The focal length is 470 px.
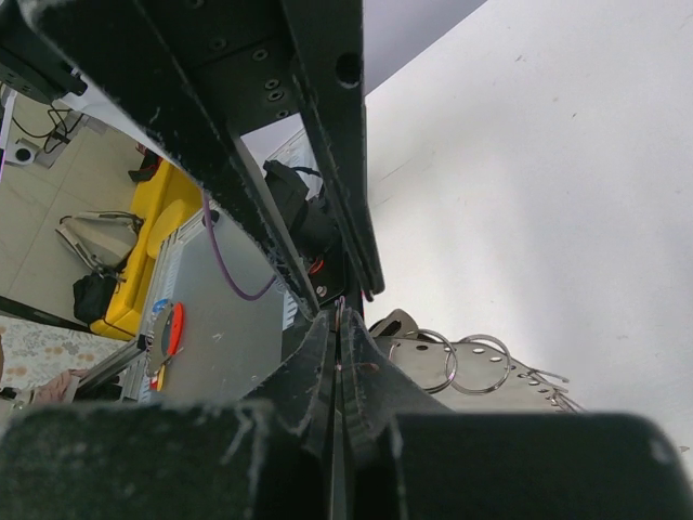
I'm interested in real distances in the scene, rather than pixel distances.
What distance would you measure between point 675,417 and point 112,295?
8.815 feet

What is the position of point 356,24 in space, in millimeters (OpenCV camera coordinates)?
(3, -58, 115)

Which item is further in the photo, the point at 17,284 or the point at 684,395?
the point at 17,284

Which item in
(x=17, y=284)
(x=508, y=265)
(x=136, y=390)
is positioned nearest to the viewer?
(x=508, y=265)

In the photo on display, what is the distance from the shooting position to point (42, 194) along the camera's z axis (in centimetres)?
267.3

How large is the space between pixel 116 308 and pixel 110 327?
0.12m

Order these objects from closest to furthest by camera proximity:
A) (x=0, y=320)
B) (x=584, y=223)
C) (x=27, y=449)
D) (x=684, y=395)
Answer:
1. (x=27, y=449)
2. (x=684, y=395)
3. (x=584, y=223)
4. (x=0, y=320)

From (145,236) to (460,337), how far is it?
2530 mm

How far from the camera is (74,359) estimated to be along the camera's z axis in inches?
93.86

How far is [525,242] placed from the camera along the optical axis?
42.1 cm

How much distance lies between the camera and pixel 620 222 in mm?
369

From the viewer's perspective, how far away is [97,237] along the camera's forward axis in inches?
104.35

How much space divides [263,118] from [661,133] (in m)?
0.37

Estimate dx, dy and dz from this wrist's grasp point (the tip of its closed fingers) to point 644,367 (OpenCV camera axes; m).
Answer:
(0.202, 0.053, 0.162)

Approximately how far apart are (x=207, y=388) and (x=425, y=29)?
0.61 meters

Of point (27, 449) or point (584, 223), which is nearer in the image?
point (27, 449)

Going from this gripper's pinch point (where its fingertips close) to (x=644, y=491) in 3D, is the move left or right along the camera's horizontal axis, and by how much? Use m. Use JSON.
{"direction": "right", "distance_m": 0.021}

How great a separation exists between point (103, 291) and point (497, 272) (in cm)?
255.0

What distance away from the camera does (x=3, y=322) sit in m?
2.27

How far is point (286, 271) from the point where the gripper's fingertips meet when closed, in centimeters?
2.4

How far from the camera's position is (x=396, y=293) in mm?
500

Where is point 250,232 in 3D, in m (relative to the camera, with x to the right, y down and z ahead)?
(-0.030, -0.009, 0.145)

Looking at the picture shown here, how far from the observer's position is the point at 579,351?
1.130ft

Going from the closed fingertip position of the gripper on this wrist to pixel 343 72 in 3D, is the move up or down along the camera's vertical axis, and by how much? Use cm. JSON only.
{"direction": "up", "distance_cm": 7.0}

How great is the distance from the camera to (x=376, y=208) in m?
0.59

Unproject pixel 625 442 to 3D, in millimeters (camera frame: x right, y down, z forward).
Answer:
(19, 12, 31)

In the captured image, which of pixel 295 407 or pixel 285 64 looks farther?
pixel 285 64
